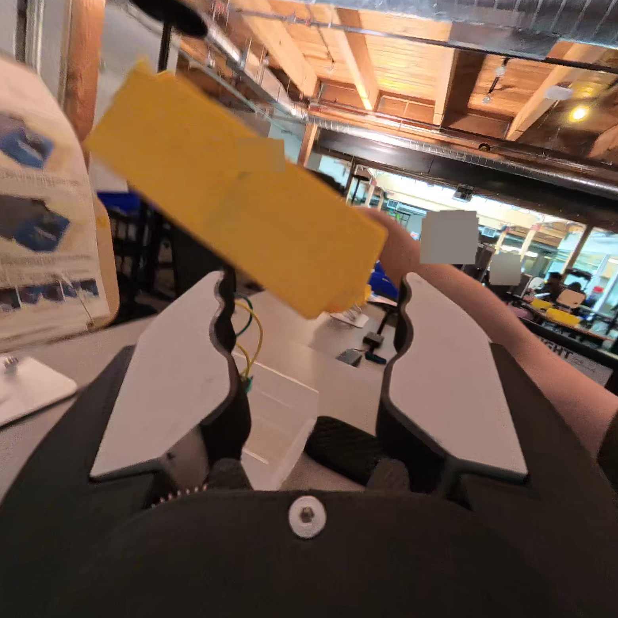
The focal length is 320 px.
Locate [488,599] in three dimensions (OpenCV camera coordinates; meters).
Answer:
(0.024, 0.038, 0.043)

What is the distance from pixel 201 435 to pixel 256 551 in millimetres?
26

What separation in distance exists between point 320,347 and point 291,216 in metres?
0.875

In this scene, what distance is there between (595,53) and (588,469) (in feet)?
13.771

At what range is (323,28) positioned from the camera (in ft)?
13.742

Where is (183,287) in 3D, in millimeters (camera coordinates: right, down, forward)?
(-468, -87, 1207)

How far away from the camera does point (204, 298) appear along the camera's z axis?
10.9cm

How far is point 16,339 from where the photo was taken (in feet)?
1.449

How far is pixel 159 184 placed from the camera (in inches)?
10.37

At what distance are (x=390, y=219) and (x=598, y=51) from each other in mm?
3834

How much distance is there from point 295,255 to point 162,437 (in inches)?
9.12

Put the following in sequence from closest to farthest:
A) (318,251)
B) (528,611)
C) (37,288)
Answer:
(528,611), (318,251), (37,288)

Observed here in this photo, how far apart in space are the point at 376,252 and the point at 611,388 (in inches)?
27.73

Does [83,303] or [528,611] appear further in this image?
[83,303]

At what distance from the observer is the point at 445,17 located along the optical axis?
79.81 inches

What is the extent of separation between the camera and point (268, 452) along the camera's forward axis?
579 mm

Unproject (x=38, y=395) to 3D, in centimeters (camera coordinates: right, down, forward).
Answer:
(-44.5, 13.9, 54.6)

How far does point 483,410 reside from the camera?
7.1 cm

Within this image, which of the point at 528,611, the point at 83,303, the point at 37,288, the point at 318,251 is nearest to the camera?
the point at 528,611

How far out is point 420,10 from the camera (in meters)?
2.062

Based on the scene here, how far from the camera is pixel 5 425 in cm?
48.2

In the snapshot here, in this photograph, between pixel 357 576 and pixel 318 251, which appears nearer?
pixel 357 576
